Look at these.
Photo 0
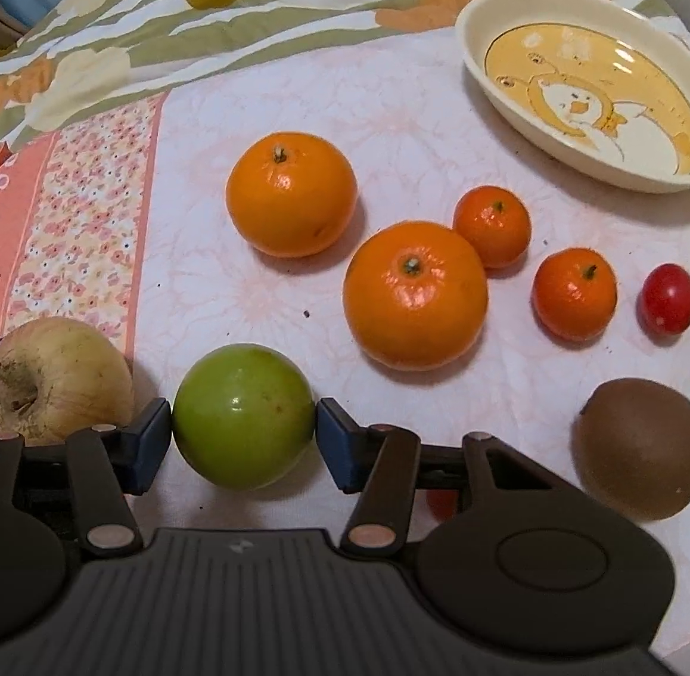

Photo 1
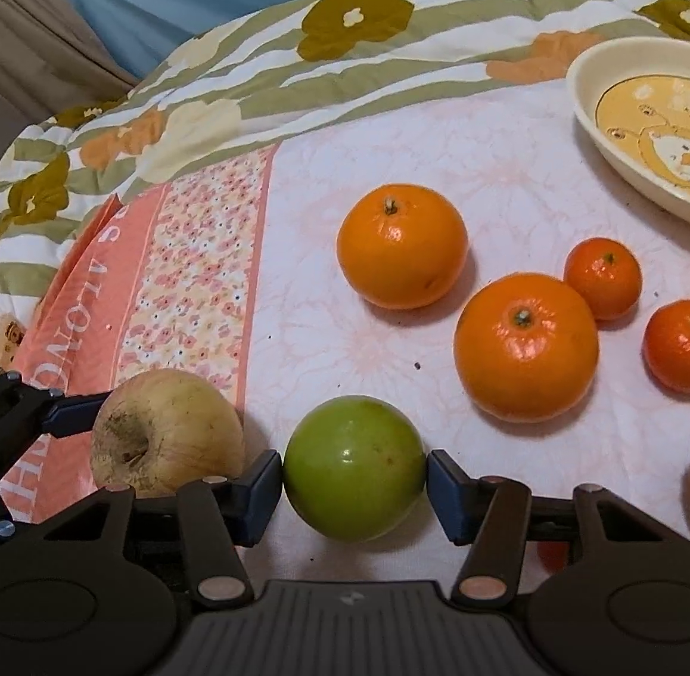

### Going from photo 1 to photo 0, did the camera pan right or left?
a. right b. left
a.

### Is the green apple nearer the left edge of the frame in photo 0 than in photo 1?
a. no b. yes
b.

